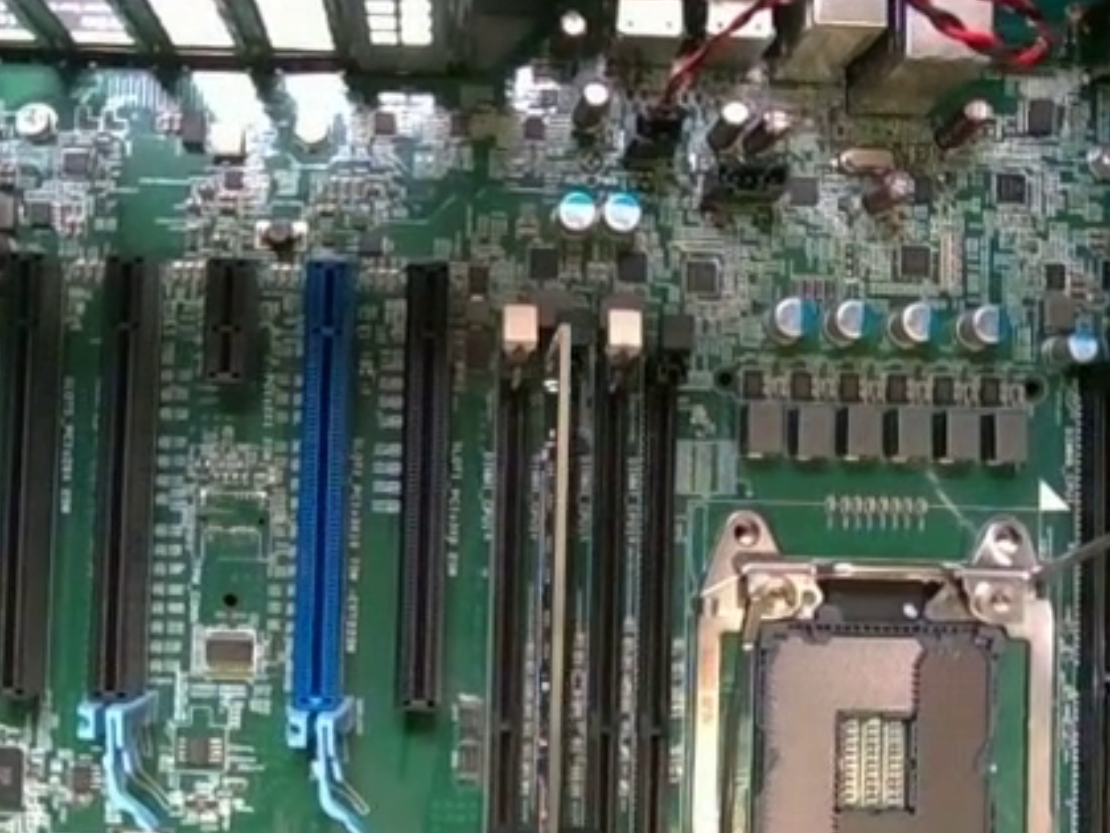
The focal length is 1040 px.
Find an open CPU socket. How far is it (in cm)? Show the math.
Location: (886, 744)
Endpoints: (694, 741), (1053, 752)
Apparent size = √((1053 - 694)² + (752 - 741)²) = 359 px
Physical size ≈ 7.7 cm
Depth = focal length · physical size / apparent size = 1040 · 7.7 / 359 = 22.3 cm
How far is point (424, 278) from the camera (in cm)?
21.4
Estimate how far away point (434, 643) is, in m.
0.214
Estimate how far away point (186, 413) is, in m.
0.219
